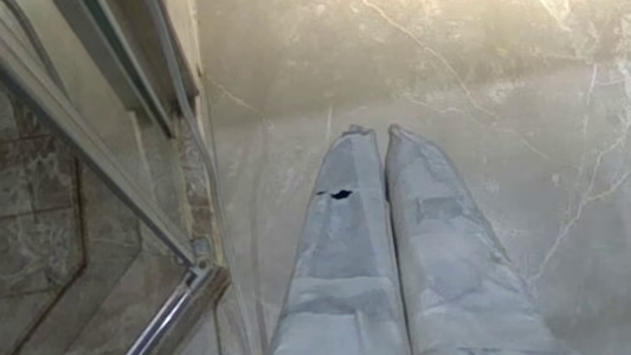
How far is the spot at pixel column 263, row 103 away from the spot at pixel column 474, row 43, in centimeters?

approx 18.1 centimeters

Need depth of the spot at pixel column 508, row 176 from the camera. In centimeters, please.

The camera is 60.9 centimeters from the spot at pixel column 508, row 176.

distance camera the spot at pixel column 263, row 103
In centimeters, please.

Approximately 63.8 centimeters.

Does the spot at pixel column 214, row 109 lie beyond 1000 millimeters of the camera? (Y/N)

N

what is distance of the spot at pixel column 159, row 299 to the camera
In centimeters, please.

56.9 centimeters from the camera.

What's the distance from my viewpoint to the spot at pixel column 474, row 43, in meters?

Looks like 0.642 meters.

